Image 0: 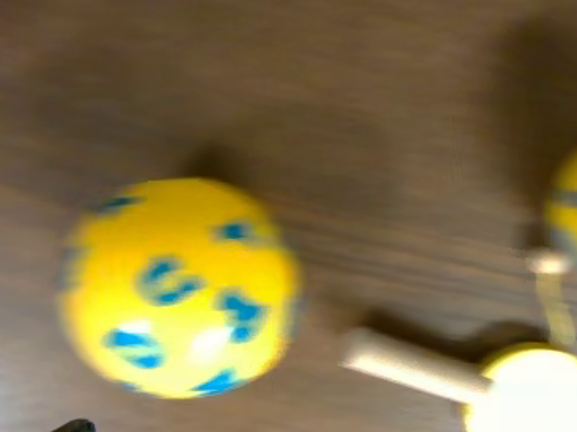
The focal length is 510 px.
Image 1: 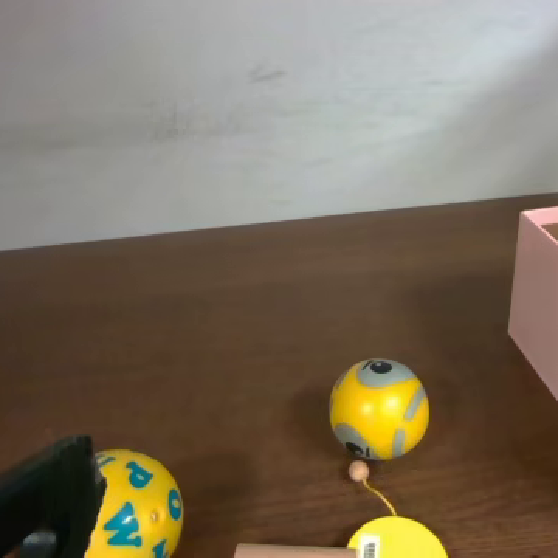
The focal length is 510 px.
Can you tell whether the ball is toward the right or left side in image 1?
right
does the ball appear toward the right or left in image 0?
left
